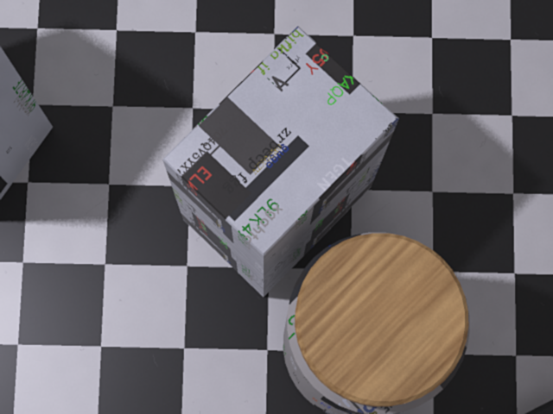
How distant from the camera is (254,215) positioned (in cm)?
57.2

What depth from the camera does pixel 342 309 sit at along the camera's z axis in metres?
0.574

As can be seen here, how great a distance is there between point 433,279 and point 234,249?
0.116 m

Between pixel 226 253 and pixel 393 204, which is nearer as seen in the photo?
pixel 226 253

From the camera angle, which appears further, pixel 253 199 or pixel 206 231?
pixel 206 231

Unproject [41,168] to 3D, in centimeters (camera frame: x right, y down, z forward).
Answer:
(-14.0, -2.3, 73.6)

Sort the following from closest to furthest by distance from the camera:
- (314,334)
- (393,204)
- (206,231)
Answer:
(314,334) → (206,231) → (393,204)

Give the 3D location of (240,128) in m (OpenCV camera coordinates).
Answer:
(-0.017, -0.037, 0.580)

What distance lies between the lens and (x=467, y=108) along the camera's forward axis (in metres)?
0.746

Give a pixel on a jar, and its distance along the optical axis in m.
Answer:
[375,326], 0.573 m

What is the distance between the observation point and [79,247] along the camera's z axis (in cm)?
72.7

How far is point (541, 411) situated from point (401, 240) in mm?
179

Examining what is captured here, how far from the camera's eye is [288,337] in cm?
59.6

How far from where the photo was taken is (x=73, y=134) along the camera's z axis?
740 mm

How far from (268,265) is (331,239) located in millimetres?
122

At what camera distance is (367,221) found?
73.2 cm

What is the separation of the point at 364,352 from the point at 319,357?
2.1 centimetres

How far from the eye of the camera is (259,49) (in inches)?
29.59
